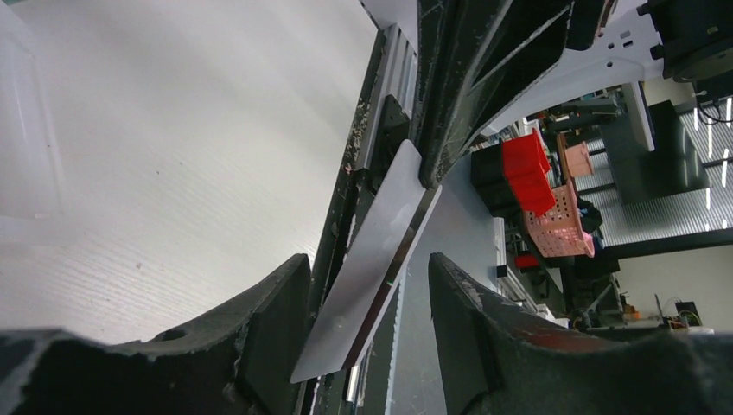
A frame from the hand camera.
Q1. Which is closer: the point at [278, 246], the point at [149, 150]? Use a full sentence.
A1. Comparing how far the point at [278, 246] and the point at [149, 150] are from the camera, the nearer is the point at [149, 150].

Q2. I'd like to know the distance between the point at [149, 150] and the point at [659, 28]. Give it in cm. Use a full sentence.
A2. The point at [149, 150] and the point at [659, 28] are 46.6 cm apart.

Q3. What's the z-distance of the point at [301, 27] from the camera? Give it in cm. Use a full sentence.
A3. The camera is separated from the point at [301, 27] by 46.7 cm.

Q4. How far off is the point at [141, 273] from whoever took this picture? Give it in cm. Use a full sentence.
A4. The point at [141, 273] lies at roughly 24.9 cm from the camera.

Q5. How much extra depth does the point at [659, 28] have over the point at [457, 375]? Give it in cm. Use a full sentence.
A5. The additional distance from the camera to the point at [659, 28], beyond the point at [457, 375], is 26.6 cm.

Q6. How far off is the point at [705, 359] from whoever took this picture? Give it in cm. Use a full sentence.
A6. Judging by eye, the point at [705, 359] is 3.1 cm from the camera.

